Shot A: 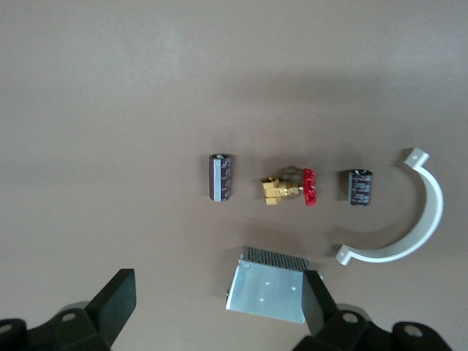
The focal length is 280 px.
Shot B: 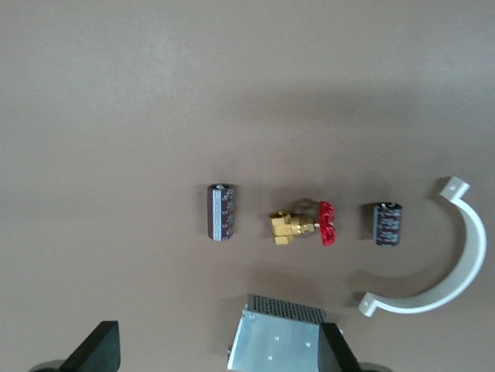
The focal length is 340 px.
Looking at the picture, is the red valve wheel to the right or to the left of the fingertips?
Right

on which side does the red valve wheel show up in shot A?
Right

